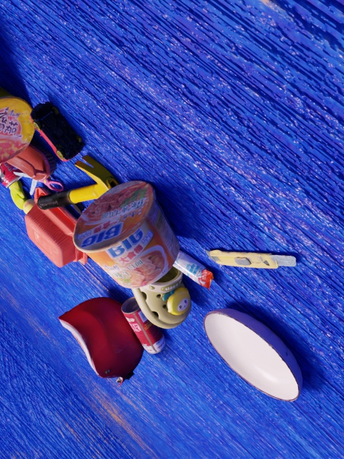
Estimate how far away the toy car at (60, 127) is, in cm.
98.5
